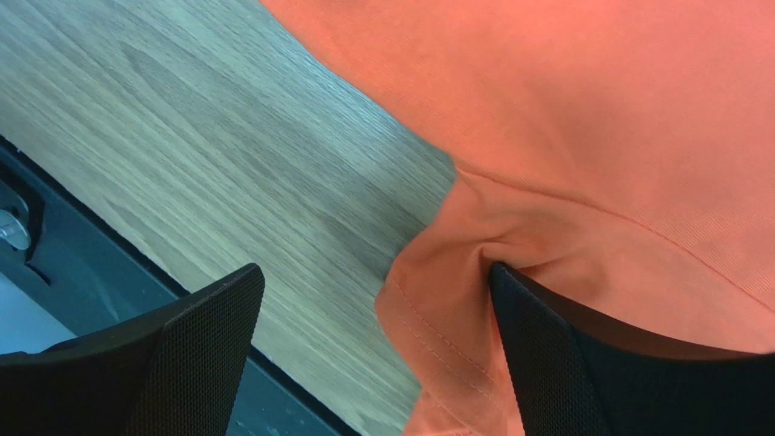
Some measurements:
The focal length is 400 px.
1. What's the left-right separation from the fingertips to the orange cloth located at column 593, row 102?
right by 0.066 m
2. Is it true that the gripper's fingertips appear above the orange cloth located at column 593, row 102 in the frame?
no
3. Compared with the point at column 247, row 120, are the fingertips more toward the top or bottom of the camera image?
bottom
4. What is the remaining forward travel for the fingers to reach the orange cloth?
0.020 m
